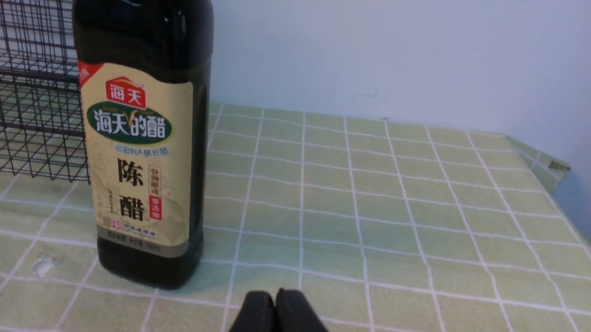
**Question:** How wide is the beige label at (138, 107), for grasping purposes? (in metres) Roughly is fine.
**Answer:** 0.06

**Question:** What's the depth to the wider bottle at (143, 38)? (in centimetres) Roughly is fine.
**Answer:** 23

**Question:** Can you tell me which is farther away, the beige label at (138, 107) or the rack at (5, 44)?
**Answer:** rack

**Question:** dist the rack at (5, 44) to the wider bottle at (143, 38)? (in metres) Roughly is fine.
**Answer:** 0.42

